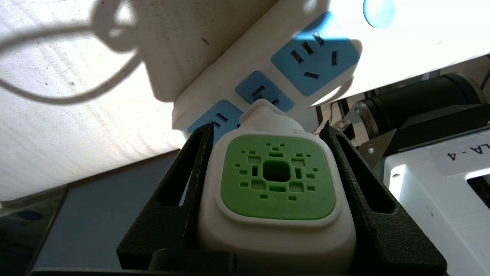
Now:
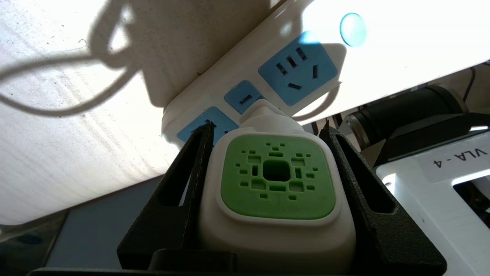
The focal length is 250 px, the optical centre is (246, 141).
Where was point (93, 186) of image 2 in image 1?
[85, 163]
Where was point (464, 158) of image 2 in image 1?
[480, 152]
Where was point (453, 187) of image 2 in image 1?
[467, 181]
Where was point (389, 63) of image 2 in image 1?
[417, 38]
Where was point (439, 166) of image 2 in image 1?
[453, 159]
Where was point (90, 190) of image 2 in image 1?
[83, 167]
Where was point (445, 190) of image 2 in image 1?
[458, 184]
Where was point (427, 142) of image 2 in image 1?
[441, 133]
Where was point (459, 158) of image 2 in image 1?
[475, 152]
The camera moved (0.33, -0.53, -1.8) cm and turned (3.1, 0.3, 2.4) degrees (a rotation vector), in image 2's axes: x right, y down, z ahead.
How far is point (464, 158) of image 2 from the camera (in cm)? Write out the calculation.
Match in image 1: (480, 152)
Lens distortion: small
Corrected for the turn = (480, 152) rotated by (-3.1, -0.3, -2.4) degrees = (479, 156)
Parallax in x = 479 - 464 = 15 px
Pixels from centre = 479 - 246 = 233 px
Depth = (focal length · move right - pixels from centre · move ahead) / parallax = (250 · 0.33 - 233 · (-1.8)) / 15 = (82.5 - (-419.4)) / 15 = 501.9 / 15 = 33.5 cm
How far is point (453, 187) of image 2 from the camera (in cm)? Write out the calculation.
Match in image 1: (467, 181)
Lens distortion: small
Corrected for the turn = (467, 181) rotated by (-3.1, -0.3, -2.4) degrees = (468, 185)
Parallax in x = 468 - 453 = 15 px
Pixels from centre = 468 - 246 = 222 px
Depth = (focal length · move right - pixels from centre · move ahead) / parallax = (250 · 0.33 - 222 · (-1.8)) / 15 = (82.5 - (-399.6)) / 15 = 482.1 / 15 = 32.1 cm
